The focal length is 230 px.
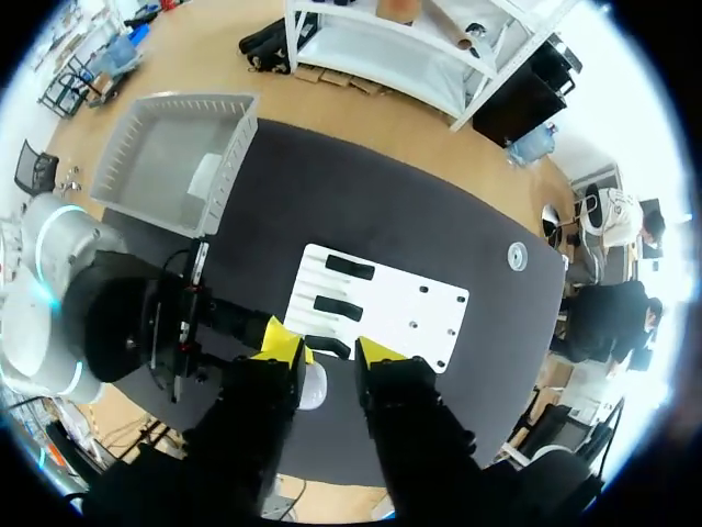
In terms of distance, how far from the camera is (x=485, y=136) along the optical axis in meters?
1.259

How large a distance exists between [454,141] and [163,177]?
1.524m

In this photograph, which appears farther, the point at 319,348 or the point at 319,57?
the point at 319,57

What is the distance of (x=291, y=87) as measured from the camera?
116.4cm

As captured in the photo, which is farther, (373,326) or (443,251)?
(443,251)

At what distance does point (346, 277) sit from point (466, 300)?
22.6cm

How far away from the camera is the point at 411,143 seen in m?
1.193

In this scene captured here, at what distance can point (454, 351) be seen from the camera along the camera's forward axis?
1.199 feet

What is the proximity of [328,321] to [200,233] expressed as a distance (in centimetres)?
22.6

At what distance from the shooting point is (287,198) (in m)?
0.360

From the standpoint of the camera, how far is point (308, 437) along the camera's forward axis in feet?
1.088

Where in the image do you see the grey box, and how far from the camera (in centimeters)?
(192, 101), 29.9 centimeters

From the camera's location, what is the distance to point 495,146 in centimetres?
125.8

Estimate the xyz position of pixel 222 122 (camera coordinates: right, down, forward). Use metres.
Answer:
(-0.224, -0.260, 0.355)

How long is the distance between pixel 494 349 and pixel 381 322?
273 millimetres

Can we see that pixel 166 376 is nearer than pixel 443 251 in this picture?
Yes

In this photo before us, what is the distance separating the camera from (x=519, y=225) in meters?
0.401

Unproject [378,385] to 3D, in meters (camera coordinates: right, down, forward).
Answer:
(0.016, 0.049, 0.077)
